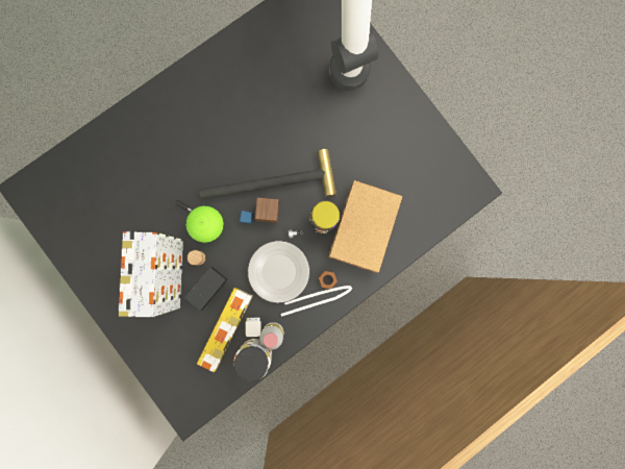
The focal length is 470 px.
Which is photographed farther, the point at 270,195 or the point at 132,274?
the point at 270,195

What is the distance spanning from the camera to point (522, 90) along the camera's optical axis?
197.5 centimetres

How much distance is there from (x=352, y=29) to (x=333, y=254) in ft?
1.57

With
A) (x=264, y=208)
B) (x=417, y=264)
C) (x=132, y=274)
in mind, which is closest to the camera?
(x=132, y=274)

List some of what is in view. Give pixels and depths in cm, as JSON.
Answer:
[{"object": "block", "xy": [267, 210], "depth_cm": 109.3}, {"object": "bottle", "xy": [272, 336], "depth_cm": 99.9}, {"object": "box", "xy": [224, 329], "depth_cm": 108.1}, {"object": "jar", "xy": [252, 361], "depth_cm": 100.8}]

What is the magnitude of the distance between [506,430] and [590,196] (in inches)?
39.81

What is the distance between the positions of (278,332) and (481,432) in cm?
44.1

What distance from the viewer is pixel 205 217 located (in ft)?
3.48

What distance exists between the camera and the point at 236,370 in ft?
3.30

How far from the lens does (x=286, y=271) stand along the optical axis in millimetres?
1129

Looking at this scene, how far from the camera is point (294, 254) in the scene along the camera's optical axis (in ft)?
3.69

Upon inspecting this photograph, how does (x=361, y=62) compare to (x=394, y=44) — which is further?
(x=394, y=44)

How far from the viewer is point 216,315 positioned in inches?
44.06

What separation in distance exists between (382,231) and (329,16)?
0.56 m

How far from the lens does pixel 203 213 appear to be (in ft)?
3.49

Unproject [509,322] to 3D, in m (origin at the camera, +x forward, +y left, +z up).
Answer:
(1.204, -0.503, -0.225)

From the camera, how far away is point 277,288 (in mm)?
1125

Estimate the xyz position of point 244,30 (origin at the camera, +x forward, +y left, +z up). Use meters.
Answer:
(1.175, 0.170, 0.505)
